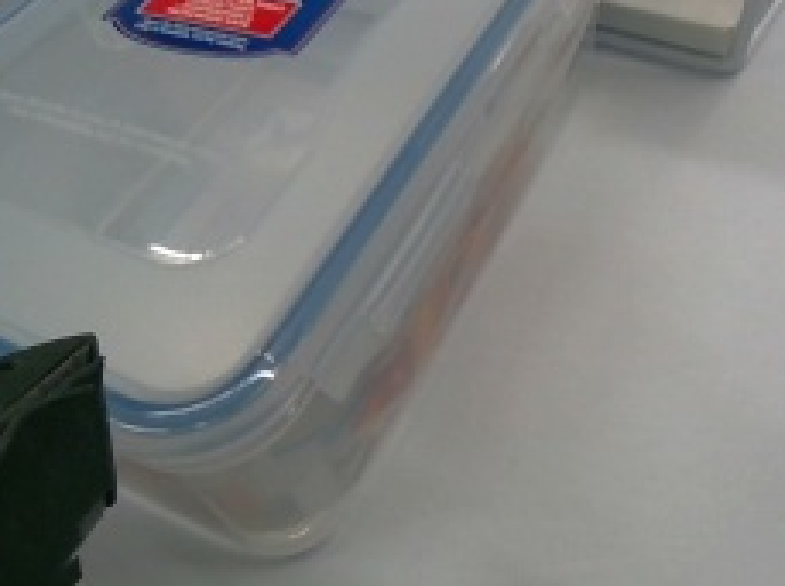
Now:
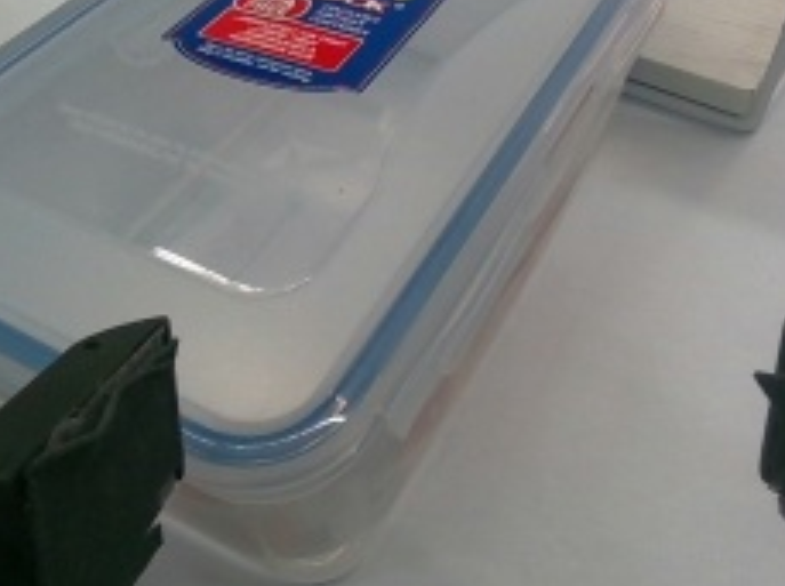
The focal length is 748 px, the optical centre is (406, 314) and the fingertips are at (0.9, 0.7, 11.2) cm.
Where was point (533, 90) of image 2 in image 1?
[474, 38]
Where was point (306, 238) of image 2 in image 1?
[241, 203]
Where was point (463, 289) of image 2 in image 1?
[399, 242]
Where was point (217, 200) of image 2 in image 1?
[158, 175]
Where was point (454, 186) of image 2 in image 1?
[390, 141]
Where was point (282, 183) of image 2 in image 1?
[220, 152]
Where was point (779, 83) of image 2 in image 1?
[764, 20]
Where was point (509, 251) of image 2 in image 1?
[451, 202]
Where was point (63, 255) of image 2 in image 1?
[4, 241]
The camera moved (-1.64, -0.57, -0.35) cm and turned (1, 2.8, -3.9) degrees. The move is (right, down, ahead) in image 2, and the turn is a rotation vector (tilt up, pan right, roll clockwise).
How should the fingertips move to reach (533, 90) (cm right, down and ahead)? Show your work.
In image 1: (474, 38)
Lens distortion: small
Corrected for the turn = (474, 38) rotated by (-1, -2.8, 3.9) degrees = (455, 58)
Parallax in x = 455 − 533 = -78 px
Pixels from centre = 455 − 406 = 49 px
Depth = (focal length × move right − pixels from centre × move ahead) / parallax = (748 × (-1.64) − 49 × (-0.35)) / (-78) = (-1226.72 − (-17.15)) / (-78) = -1209.57 / (-78) = 15.5 cm
Right of the camera = (x − centre x) × depth / focal length = (533 − 406) × 15.5 / 748 = 2.6 cm
Down from the camera = (y − centre y) × depth / focal length = (90 − 314) × 15.5 / 748 = -4.6 cm
From the fingertips = (right, down, depth) − fingertips = (2.6, -4.6, 15.5) − (0.9, 0.7, 11.2) = (1.7, -5.3, 4.3) cm
If I closed now, would that point be between the fingertips? no
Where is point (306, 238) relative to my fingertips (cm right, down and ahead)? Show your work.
In image 1: (241, 203)
Lens distortion: small
Corrected for the turn = (241, 203) rotated by (-1, -2.8, 3.9) degrees = (210, 203)
Parallax in x = 210 − 306 = -96 px
Pixels from centre = 210 − 406 = -196 px
Depth = (focal length × move right − pixels from centre × move ahead) / parallax = (748 × (-1.64) − (-196) × (-0.35)) / (-96) = (-1226.72 − 68.6) / (-96) = -1295.32 / (-96) = 13.5 cm
Right of the camera = (x − centre x) × depth / focal length = (306 − 406) × 13.5 / 748 = -1.8 cm
Down from the camera = (y − centre y) × depth / focal length = (238 − 314) × 13.5 / 748 = -1.4 cm
From the fingertips = (right, down, depth) − fingertips = (-1.8, -1.4, 13.5) − (0.9, 0.7, 11.2) = (-2.7, -2.1, 2.3) cm
If I closed now, would that point be between the fingertips? no
